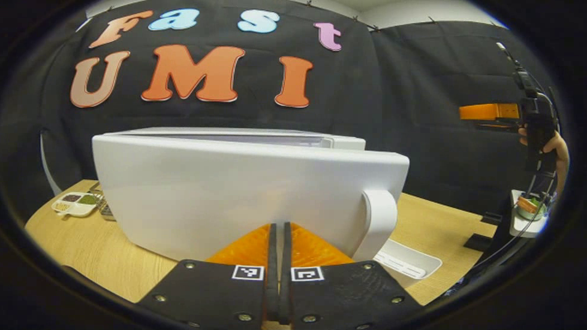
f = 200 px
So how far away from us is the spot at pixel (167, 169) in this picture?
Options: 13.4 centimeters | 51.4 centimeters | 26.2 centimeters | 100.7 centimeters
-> 13.4 centimeters
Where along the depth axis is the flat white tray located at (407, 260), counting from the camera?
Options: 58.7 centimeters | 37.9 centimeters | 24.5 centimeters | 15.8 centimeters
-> 24.5 centimeters
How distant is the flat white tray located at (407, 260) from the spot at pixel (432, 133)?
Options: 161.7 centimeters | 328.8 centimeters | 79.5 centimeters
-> 79.5 centimeters
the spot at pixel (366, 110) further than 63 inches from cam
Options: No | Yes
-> No
